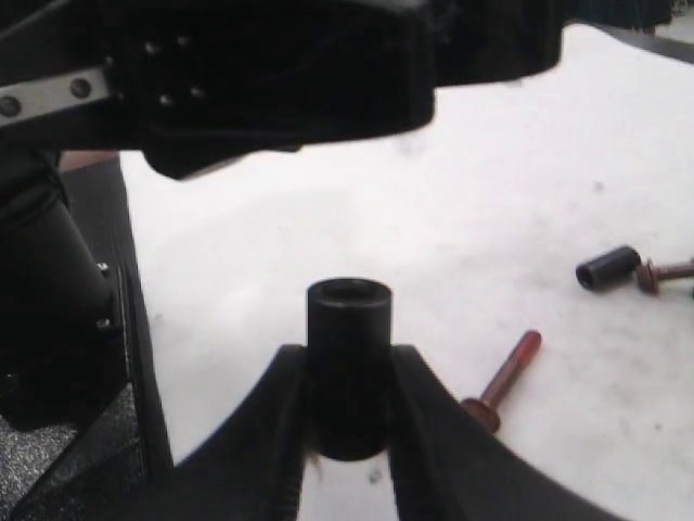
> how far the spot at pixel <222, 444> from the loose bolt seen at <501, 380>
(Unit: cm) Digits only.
21.5
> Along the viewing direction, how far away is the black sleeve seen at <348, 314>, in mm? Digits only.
103
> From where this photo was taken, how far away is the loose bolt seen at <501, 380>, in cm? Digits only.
26.6
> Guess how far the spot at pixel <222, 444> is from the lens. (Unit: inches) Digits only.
3.0
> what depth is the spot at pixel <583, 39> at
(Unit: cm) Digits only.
69.2
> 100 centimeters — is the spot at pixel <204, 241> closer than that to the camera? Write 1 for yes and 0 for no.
1
